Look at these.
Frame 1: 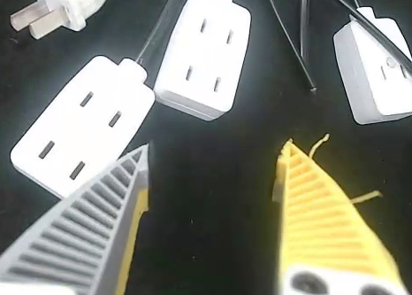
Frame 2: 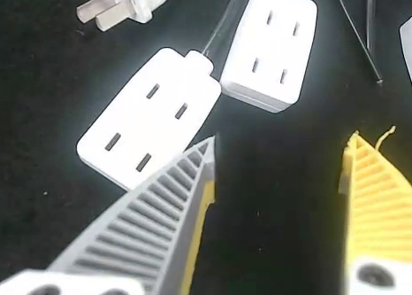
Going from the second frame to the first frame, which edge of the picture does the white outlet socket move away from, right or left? right
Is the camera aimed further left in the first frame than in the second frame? no
